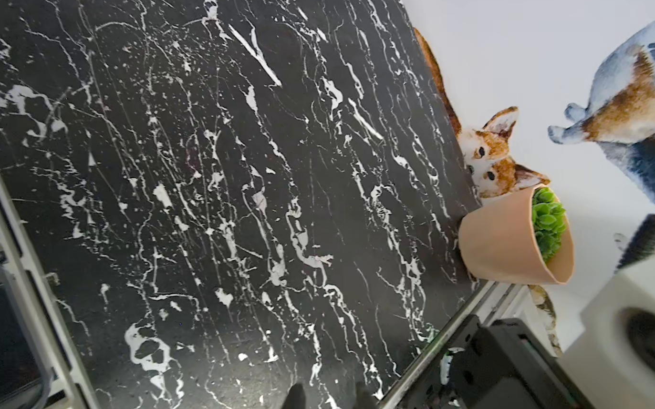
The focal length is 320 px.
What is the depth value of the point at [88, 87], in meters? 0.273
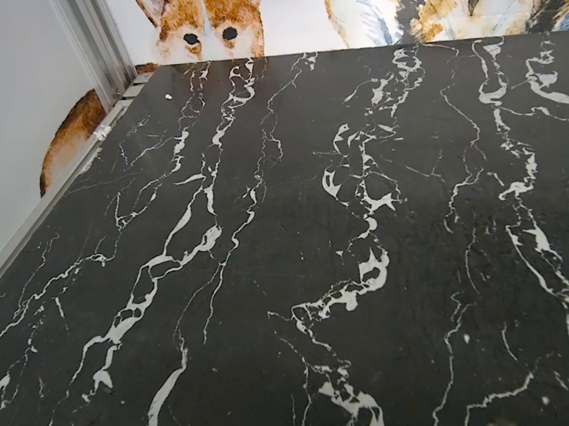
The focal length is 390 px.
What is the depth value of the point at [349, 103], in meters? 0.327
